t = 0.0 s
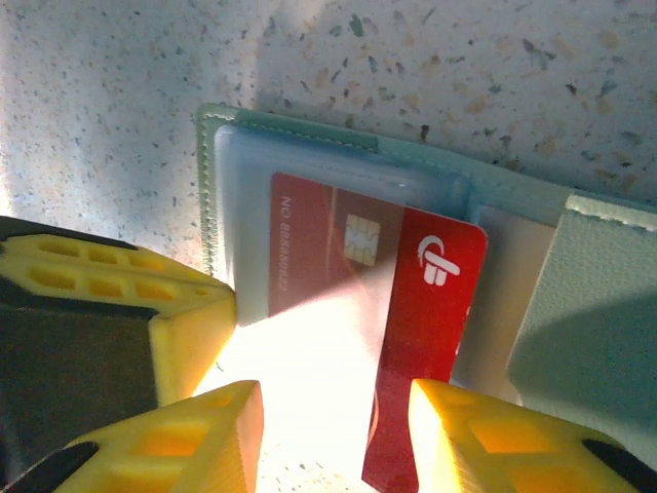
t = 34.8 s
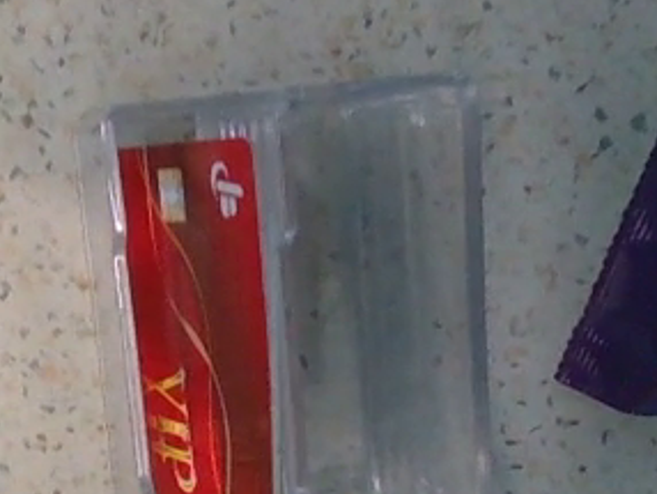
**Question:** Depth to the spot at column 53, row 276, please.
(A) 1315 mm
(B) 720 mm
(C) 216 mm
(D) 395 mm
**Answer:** C

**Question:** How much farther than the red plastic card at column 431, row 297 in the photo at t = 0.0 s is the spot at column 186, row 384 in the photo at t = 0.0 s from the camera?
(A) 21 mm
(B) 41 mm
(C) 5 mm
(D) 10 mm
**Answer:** A

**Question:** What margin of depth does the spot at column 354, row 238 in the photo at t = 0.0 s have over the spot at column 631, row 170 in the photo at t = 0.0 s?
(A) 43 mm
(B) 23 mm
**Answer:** B

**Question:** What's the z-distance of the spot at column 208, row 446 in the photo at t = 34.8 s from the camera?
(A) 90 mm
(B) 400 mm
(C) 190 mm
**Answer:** C

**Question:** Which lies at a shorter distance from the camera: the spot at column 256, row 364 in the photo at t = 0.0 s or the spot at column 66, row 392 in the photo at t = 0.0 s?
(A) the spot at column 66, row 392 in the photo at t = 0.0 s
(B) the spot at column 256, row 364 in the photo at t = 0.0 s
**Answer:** A

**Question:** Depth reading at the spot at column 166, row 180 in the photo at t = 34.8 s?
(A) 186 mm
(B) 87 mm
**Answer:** A

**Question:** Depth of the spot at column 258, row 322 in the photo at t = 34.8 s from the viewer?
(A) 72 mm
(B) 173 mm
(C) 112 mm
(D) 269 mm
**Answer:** B

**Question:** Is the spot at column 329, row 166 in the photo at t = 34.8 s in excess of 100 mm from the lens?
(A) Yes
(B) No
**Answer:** A

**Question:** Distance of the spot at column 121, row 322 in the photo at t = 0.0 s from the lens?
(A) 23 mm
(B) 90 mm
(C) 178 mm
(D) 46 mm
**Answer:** B

